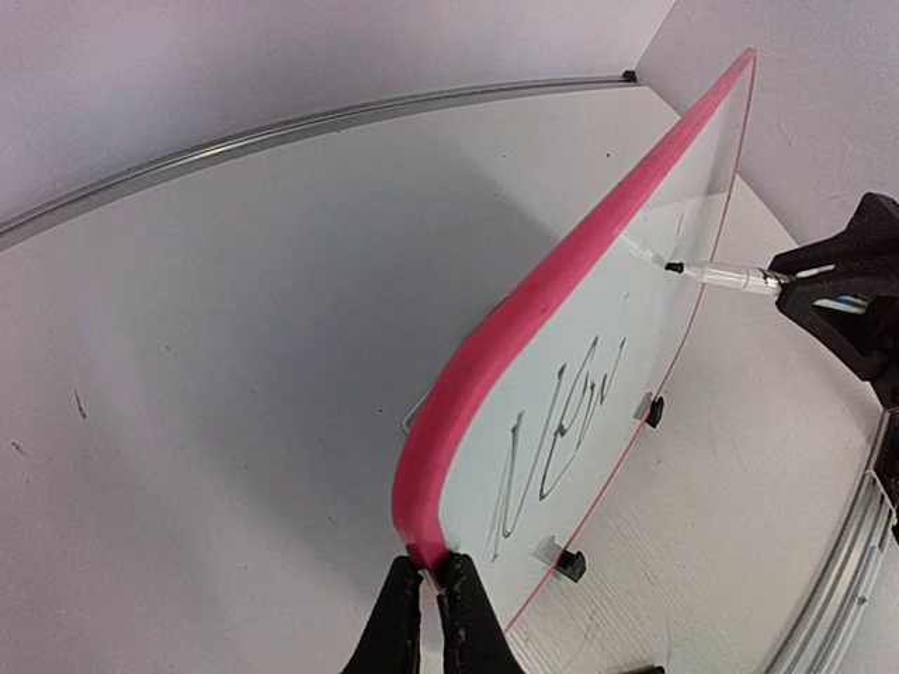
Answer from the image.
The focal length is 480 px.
1. To get the tool pointing straight at the whiteboard at [479, 443], which way do I go and by how much? Give it in centimeters.
0.6 to the right; 3.9 up
2. The marker at [738, 277], left of the hand or right of it?
right
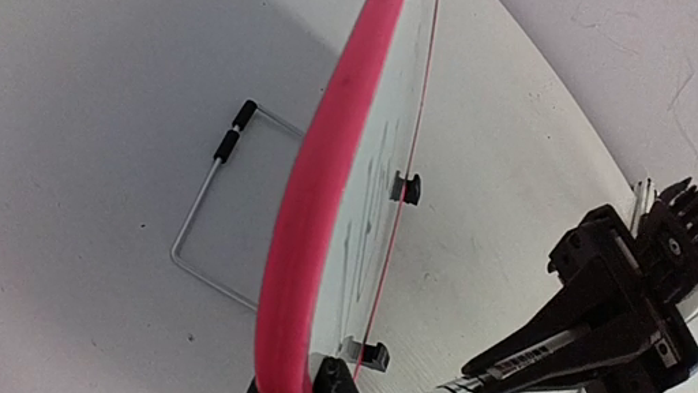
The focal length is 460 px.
3. To get the tool pointing straight at the marker at [458, 389], which way do I go and by how much? Give it in centimeters.
6.8 to the right; 9.2 down
